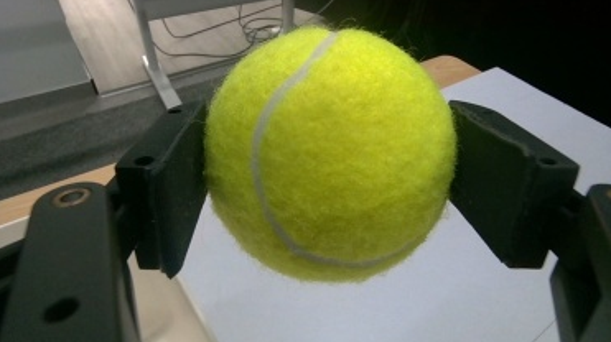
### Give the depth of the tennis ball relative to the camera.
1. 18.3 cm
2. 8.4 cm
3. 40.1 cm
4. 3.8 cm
2

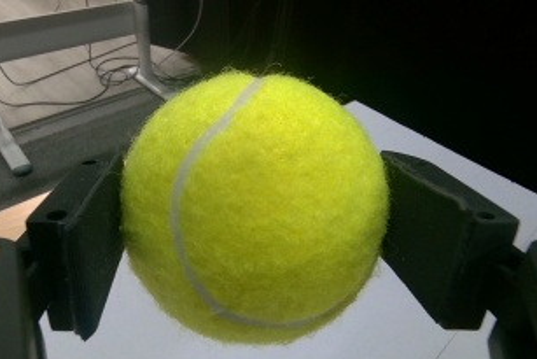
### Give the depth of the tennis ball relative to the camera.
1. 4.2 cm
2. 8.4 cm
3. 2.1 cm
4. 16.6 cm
2

